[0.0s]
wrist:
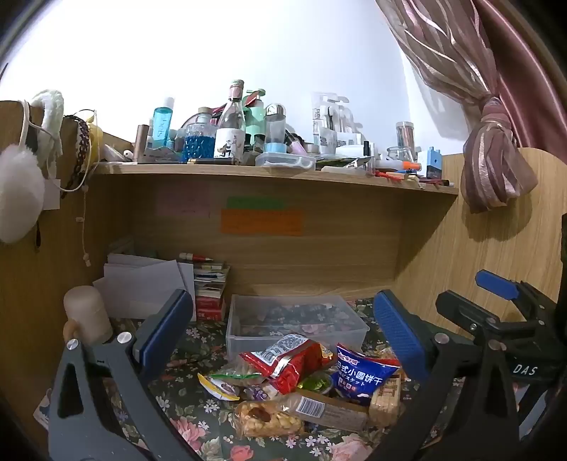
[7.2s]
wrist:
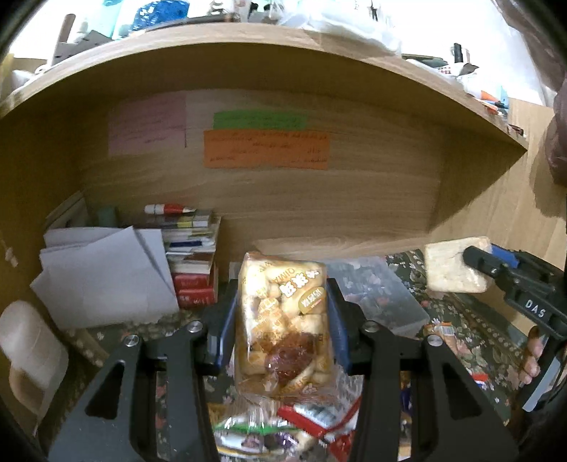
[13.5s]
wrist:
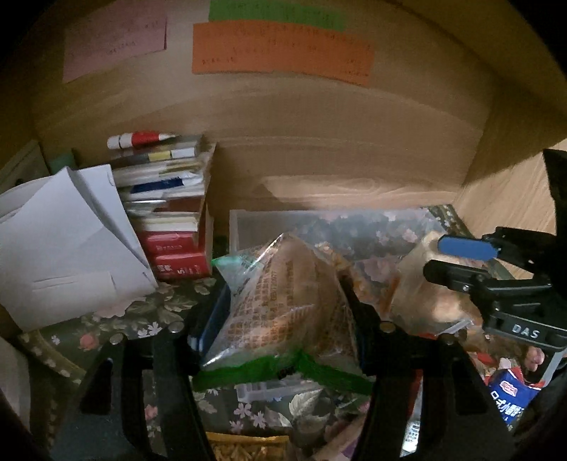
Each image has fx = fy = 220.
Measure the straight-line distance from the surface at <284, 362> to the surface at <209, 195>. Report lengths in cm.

25.0 cm.

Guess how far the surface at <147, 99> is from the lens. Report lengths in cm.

17.1 cm.

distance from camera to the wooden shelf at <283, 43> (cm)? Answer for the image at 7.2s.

9.7 cm.

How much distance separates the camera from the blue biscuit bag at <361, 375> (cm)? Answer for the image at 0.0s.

22.0 cm.

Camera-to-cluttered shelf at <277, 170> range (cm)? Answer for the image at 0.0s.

31.1 cm.

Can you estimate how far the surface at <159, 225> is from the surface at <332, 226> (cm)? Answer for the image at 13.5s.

21.8 cm.

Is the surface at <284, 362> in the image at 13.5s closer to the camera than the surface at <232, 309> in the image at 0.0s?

Yes.

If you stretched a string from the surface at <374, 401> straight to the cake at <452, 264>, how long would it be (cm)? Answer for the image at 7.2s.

19.3 cm.

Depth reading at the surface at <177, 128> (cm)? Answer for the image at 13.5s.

20.6 cm.

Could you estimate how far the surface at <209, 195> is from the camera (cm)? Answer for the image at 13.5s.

27.7 cm.

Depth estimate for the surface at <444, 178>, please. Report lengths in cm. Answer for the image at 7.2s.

41.4 cm.

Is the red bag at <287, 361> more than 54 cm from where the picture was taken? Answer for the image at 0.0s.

No.

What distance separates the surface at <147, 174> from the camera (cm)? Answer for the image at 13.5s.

14.6 cm.

